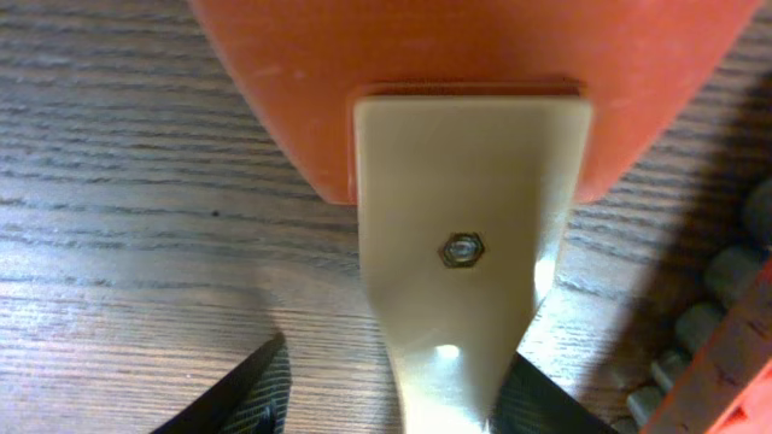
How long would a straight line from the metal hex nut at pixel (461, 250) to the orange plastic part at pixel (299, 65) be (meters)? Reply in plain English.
Estimated: 0.04 m.
